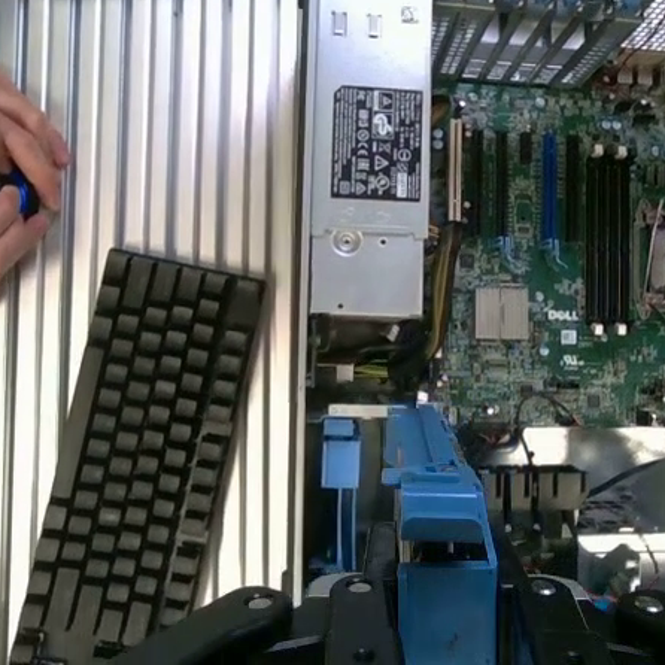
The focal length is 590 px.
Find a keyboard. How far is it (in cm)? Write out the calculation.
Pixel: (139, 455)
Opposite edges: (59, 454), (218, 491)
Size in the image = sqrt((218 - 59)^2 + (491 - 454)^2) = 163 px
True size ≈ 12.2 cm
Depth = focal length * true size / size in the image = 590 * 12.2 / 163 = 44.2 cm
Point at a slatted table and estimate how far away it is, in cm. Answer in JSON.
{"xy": [197, 97], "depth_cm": 49.0}
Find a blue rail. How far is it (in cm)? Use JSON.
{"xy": [440, 544], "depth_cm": 12.6}
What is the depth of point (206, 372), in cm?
45.1
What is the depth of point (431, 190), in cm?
48.2
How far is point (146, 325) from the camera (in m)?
0.448
